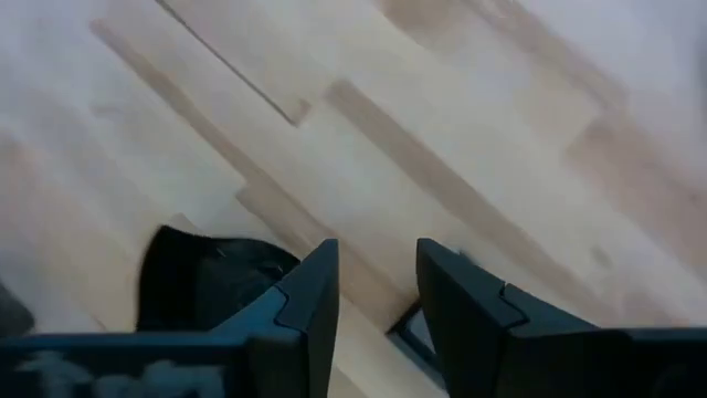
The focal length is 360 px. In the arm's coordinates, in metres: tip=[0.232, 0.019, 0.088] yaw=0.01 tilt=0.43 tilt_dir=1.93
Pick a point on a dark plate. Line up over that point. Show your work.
Dark plate: at (204, 281)
Spot straight below the gripper: (397, 235)
Error right in the picture ≈ -0.115 m
Error up in the picture ≈ -0.029 m
Picture right, in the arm's axes = (cos(yaw), sin(yaw)) = (cos(0.01), sin(0.01)) = (1.000, 0.010)
Picture up, in the arm's axes = (-sin(yaw), cos(yaw)) = (-0.010, 1.000)
Move = error right × picture right + error up × picture up = -0.115 × (1.000, 0.010) + (-0.029) × (-0.010, 1.000) = (-0.115, -0.030) m
Target = tip + move = (0.232, 0.019) + (-0.115, -0.030) = (0.117, -0.011) m
Distance to move = √((-0.115)² + (-0.030)²) = 0.119 m
Lined up before the move (within 0.02 m)? 0.119 ≥ 0.02, so no
